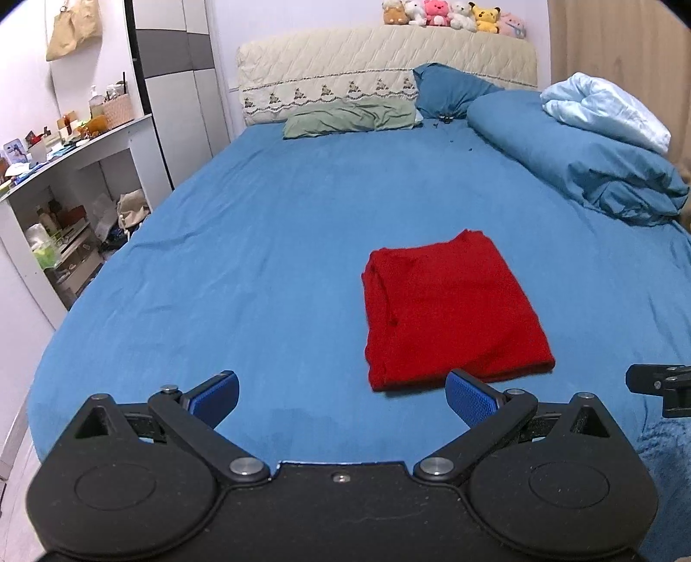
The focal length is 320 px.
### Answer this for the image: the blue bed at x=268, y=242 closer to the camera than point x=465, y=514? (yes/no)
No.

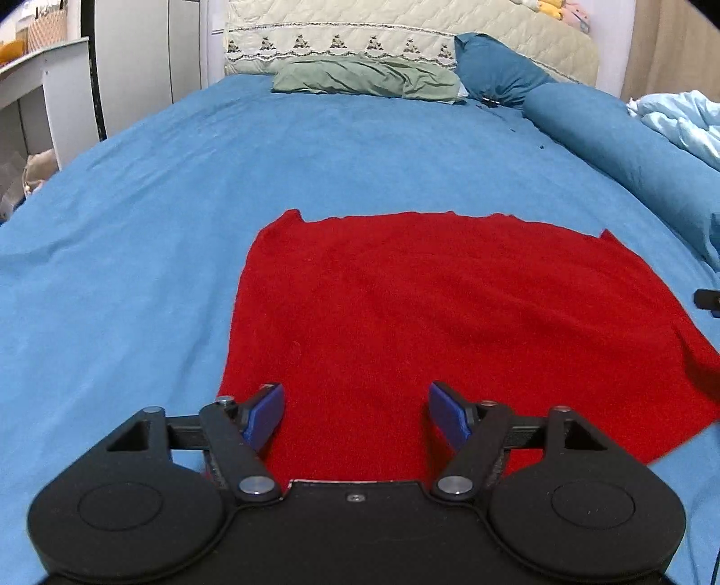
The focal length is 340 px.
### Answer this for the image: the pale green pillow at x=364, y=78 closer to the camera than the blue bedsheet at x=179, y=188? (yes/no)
No.

